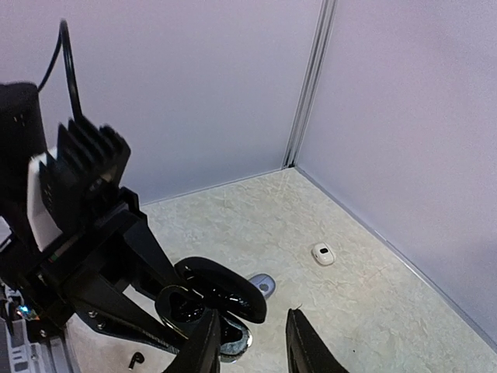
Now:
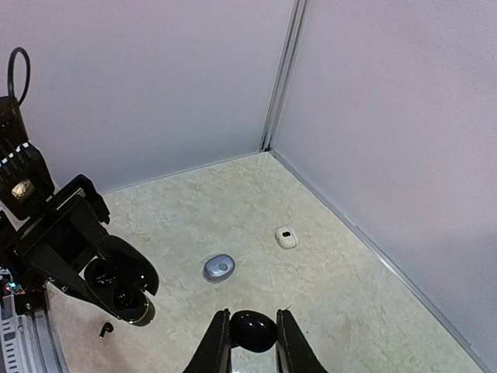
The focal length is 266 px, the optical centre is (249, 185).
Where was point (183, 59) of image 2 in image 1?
[212, 68]
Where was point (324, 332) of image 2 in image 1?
[370, 349]
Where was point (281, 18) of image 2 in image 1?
[307, 30]
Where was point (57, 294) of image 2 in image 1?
[77, 321]
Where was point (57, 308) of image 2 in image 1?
[76, 335]
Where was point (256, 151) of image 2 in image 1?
[280, 168]
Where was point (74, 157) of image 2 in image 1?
hidden
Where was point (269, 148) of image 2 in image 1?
[293, 164]
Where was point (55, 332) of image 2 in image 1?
[75, 363]
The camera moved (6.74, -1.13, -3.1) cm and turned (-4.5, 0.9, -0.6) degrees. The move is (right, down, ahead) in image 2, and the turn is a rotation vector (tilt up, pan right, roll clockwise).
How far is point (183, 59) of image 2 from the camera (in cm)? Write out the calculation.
Same point in image 1: (212, 68)
Lens distortion: too large to triangulate
Depth by eye ≈ 56.5 cm
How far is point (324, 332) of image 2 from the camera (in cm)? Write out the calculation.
Same point in image 1: (370, 349)
Lens distortion: too large to triangulate
Depth by eye ≈ 43.8 cm
